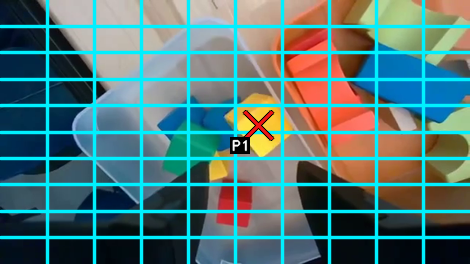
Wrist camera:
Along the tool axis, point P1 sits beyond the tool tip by 5cm.
